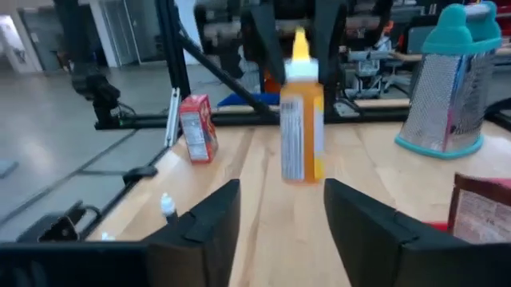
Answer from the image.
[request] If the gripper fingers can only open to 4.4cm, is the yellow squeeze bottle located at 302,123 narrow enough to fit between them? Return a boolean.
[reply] true
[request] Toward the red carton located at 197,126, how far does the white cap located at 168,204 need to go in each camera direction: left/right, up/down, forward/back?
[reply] 0.9cm right, 11.4cm up, 13.4cm forward
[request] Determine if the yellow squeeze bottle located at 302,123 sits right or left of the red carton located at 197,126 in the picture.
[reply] right
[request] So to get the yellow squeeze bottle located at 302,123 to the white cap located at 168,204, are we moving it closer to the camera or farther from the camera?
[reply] farther
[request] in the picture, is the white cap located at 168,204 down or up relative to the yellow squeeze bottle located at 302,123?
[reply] down
